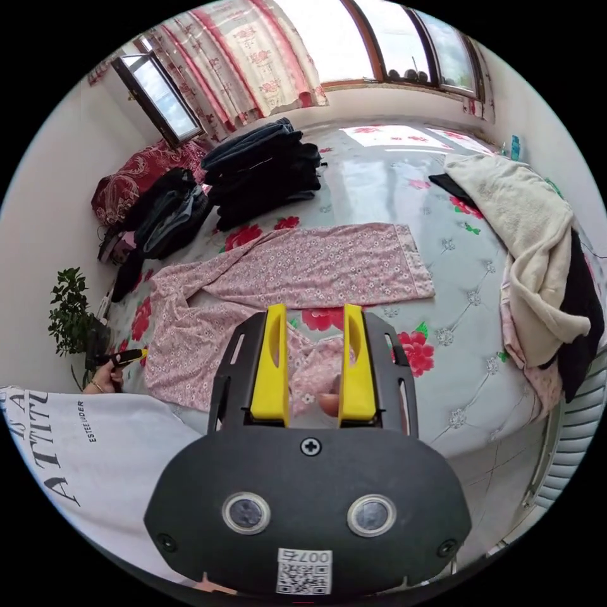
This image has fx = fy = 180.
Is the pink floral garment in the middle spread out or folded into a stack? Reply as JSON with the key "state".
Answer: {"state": "spread out"}
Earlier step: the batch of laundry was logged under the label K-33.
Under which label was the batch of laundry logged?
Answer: The batch of laundry was logged under the label K-33.
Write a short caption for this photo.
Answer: Gripper over clothes being folded
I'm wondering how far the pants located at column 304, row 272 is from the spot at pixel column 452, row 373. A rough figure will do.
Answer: Roughly 351 mm.
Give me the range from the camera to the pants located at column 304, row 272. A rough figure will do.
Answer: Roughly 390 mm.
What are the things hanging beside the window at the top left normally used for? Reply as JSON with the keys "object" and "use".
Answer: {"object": "curtains", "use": "covering a window to block light and give privacy"}
